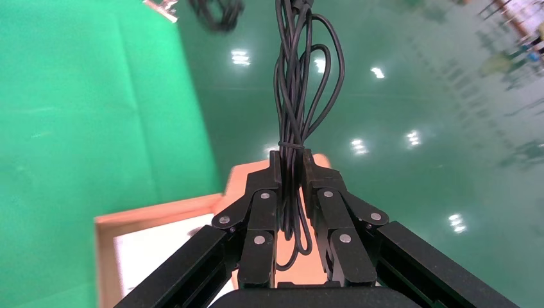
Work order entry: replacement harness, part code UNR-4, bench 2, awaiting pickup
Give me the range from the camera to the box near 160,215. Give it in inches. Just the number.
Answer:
16.8
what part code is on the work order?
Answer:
The part code is UNR-4.
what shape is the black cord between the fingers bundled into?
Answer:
It's folded into a long, narrow bundle of loops.
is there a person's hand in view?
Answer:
No, no hand visible.
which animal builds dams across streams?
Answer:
Beavers build dams across streams.
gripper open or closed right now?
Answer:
The gripper is closed on the item between its fingers.
